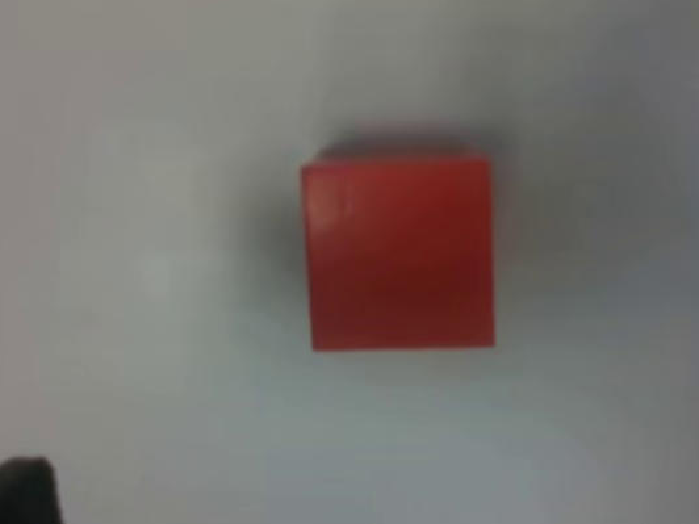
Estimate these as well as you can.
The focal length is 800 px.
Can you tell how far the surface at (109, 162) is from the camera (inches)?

The surface at (109, 162) sits about 8.7 in away.

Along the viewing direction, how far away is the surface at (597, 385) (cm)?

Roughly 21.7 cm from the viewpoint.

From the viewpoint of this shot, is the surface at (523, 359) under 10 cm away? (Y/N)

N

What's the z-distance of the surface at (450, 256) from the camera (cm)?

17.7 cm, roughly.

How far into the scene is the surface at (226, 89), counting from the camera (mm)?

Somewhere near 218 mm.

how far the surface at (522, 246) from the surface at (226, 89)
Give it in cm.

About 9.0 cm apart.

